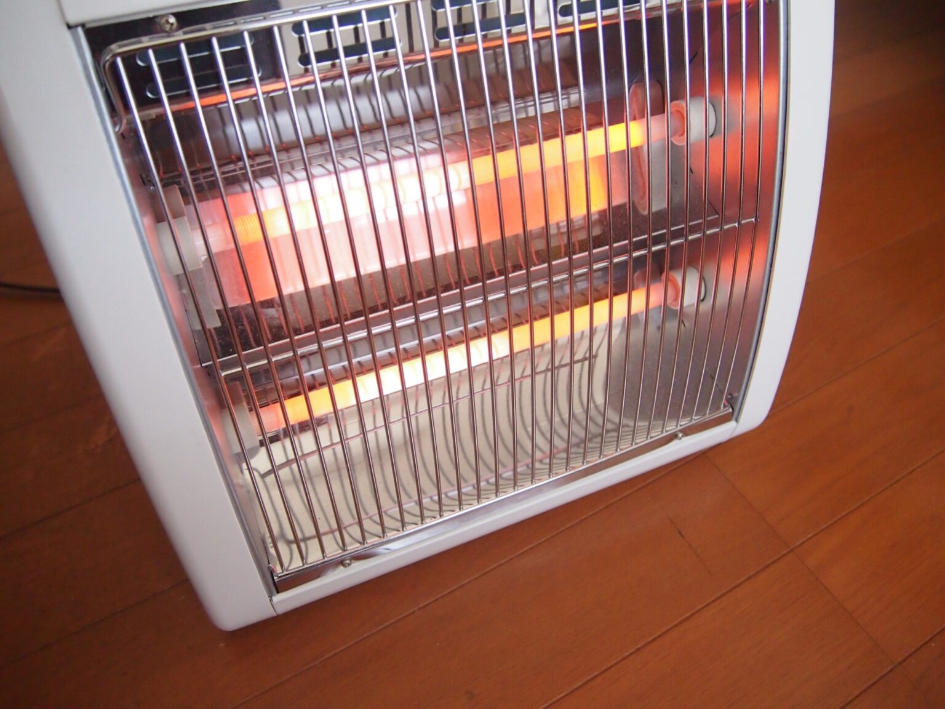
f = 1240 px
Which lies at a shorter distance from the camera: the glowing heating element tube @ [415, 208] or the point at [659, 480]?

the glowing heating element tube @ [415, 208]

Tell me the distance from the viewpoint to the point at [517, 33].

50.9 cm

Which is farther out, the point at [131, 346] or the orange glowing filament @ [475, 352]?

the orange glowing filament @ [475, 352]

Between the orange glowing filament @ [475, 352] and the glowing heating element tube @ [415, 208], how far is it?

8.3 cm

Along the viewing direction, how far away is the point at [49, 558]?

67.2 cm

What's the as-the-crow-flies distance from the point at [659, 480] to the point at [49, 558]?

33.8 cm

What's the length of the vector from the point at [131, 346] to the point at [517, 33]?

20.2 cm

